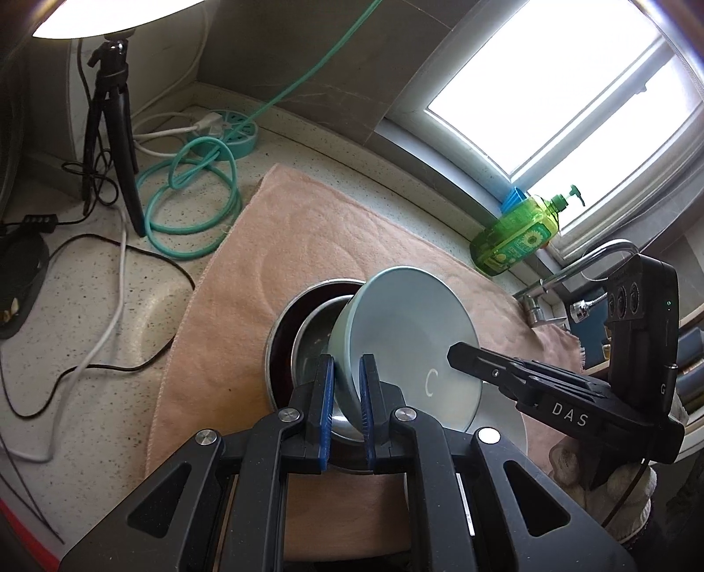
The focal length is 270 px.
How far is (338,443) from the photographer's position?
15.7 cm

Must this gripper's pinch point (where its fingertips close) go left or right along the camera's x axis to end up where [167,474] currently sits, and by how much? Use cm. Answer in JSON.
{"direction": "left", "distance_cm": 4.8}

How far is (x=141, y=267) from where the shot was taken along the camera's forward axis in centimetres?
22.2

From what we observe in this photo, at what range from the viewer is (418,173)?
0.473 meters

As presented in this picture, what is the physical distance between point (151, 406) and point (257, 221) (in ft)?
0.699

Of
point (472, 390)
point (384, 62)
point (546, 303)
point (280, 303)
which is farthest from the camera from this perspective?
point (546, 303)

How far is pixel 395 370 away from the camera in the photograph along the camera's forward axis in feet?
0.565

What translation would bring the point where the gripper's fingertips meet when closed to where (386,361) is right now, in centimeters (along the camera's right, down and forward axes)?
(2.6, 1.0, 4.1)

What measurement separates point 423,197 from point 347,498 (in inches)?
20.16

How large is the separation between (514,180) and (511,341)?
1.365 ft

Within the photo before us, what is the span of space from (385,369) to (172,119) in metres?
0.502

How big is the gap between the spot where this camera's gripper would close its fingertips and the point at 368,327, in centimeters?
3.6

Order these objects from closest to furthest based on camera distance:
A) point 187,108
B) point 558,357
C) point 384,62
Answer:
point 384,62 < point 187,108 < point 558,357

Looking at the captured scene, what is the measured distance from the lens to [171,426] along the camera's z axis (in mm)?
155

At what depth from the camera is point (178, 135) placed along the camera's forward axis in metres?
0.310

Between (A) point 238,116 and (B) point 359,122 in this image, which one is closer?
(A) point 238,116

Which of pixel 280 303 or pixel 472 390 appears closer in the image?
pixel 472 390

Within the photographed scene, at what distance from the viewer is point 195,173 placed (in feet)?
0.991

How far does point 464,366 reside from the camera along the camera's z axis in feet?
0.534

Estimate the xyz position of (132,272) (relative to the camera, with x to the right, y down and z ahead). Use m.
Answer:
(-0.221, -0.021, 0.214)

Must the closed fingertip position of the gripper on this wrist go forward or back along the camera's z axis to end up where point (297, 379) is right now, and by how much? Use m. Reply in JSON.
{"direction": "forward", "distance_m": 0.029}

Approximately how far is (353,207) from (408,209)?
0.176m

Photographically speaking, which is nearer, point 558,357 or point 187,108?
point 187,108

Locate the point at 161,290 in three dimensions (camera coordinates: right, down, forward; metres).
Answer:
(-0.186, -0.003, 0.226)

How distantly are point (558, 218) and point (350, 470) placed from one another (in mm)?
545

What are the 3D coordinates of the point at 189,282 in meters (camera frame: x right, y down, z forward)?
(-0.162, -0.011, 0.245)

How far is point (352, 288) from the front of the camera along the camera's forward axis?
0.208 m
